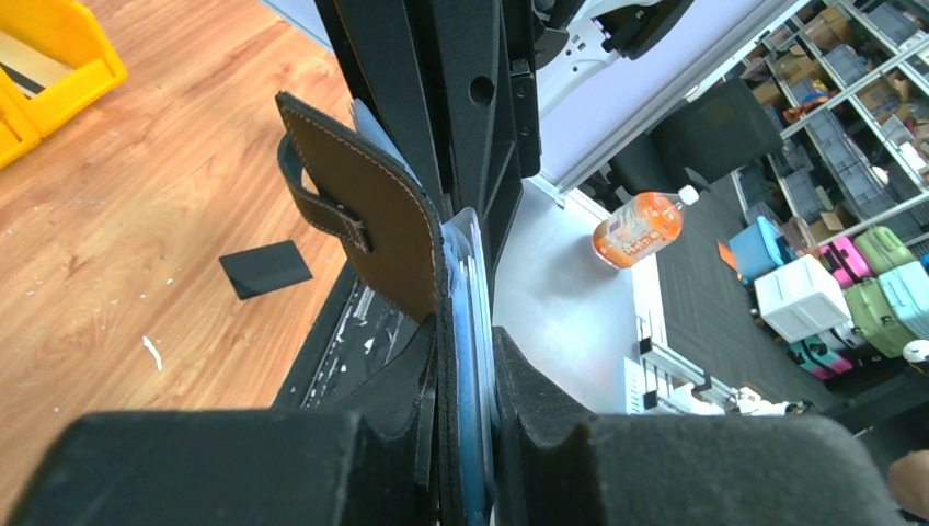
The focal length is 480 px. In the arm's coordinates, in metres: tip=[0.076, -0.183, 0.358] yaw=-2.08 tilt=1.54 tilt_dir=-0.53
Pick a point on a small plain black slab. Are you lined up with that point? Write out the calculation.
Small plain black slab: at (265, 269)
Where the gripper would land if lowered vertically: (233, 507)
Error right in the picture ≈ -0.039 m (as if seen from straight overhead; perspective puts the point's pixel right of the landing spot)
Error up in the picture ≈ 0.228 m
Picture right, in the arm's axes = (cos(yaw), sin(yaw)) = (cos(-2.08), sin(-2.08)) = (-0.487, -0.873)
Picture up, in the arm's axes = (-sin(yaw), cos(yaw)) = (0.873, -0.487)
Move = error right * picture right + error up * picture up = -0.039 * (-0.487, -0.873) + 0.228 * (0.873, -0.487) = (0.218, -0.077) m
Target = tip + move = (0.076, -0.183) + (0.218, -0.077) = (0.294, -0.260) m
Length of the move = sqrt(0.218^2 + (-0.077)^2) = 0.231 m
Lined up (within 0.02 m)? 0.231 >= 0.02, so no
